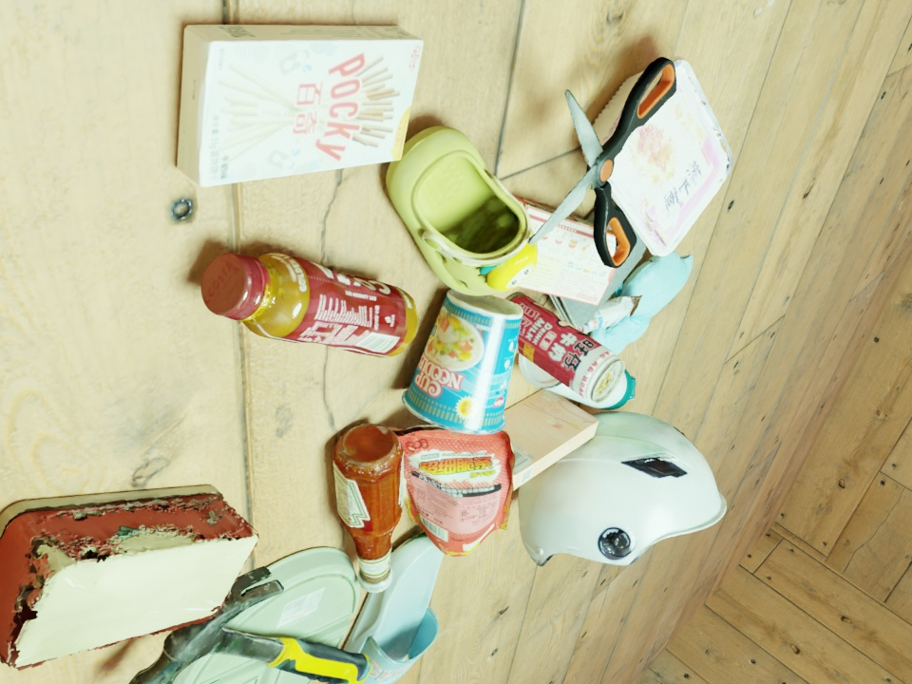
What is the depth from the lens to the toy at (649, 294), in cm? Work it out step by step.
Edges: (689, 255), (608, 349)
Real span across the line of sight: about 15.4 cm
Span in the image = sqrt((689 - 608)^2 + (349 - 255)^2) = 124 px
Focal length: about 870 px
Depth = focal length * real span / span in the image = 870 * 15.4 / 124 = 108.0 cm
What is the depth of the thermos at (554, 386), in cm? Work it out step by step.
Edges: (520, 372), (636, 386)
Real span across the line of sight: about 13.8 cm
Span in the image = sqrt((636 - 520)^2 + (386 - 372)^2) = 117 px
Depth = focal length * real span / span in the image = 870 * 13.8 / 117 = 102.6 cm
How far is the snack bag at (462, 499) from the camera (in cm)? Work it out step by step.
Edges: (454, 431), (454, 555)
Real span across the line of sight: about 12.5 cm
Span in the image = 555 - 431 = 124 px
Depth = focal length * real span / span in the image = 870 * 12.5 / 124 = 87.7 cm
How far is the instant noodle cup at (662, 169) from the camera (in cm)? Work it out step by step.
Edges: (663, 58), (663, 256)
Real span across the line of sight: about 19.5 cm
Span in the image = 256 - 58 = 198 px
Depth = focal length * real span / span in the image = 870 * 19.5 / 198 = 85.7 cm
